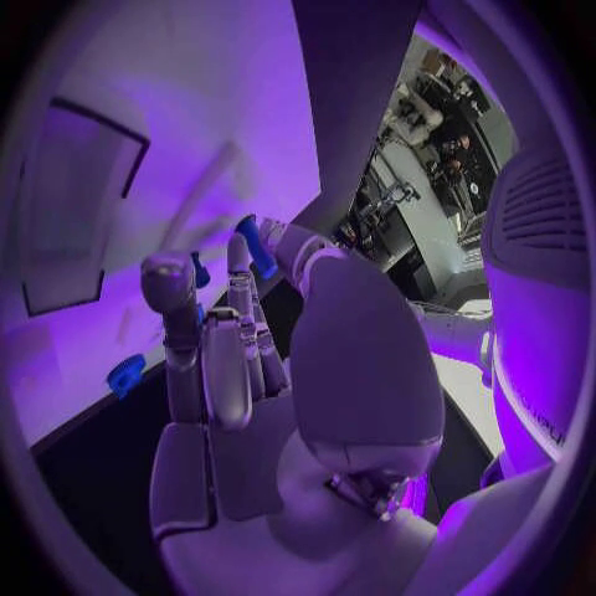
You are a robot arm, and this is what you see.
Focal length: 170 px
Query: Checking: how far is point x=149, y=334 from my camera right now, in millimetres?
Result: 152 millimetres
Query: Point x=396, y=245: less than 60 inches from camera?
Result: yep
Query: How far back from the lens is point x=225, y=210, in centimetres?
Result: 10.8 centimetres
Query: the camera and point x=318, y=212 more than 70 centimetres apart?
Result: nope
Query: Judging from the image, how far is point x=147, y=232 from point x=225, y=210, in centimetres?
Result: 5.6 centimetres
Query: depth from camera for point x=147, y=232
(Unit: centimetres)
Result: 6.7 centimetres
